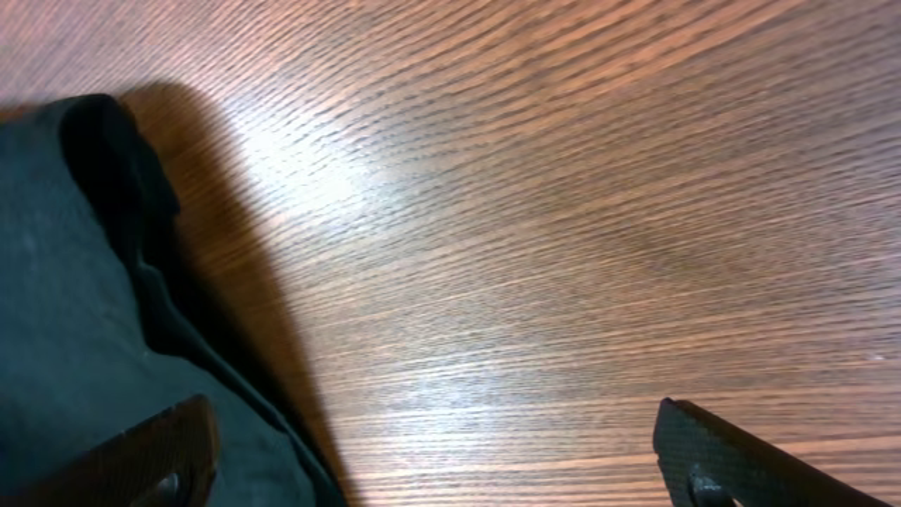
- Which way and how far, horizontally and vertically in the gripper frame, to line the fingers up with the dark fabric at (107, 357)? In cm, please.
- 17.8 cm left, then 7.7 cm down.
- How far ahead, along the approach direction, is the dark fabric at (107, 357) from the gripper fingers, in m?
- 0.120 m.
